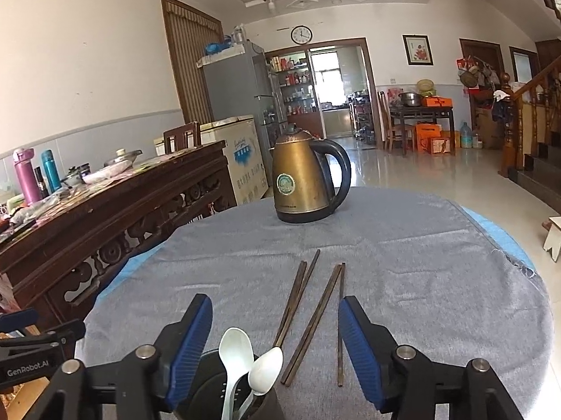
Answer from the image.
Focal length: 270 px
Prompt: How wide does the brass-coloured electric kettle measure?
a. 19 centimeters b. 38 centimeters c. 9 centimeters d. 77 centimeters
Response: a. 19 centimeters

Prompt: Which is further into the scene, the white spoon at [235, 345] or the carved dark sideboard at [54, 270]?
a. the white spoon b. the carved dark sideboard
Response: b. the carved dark sideboard

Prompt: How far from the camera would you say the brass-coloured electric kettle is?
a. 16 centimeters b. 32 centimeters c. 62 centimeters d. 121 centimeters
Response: c. 62 centimeters

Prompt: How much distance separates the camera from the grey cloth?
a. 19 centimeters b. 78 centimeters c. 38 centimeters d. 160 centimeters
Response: c. 38 centimeters

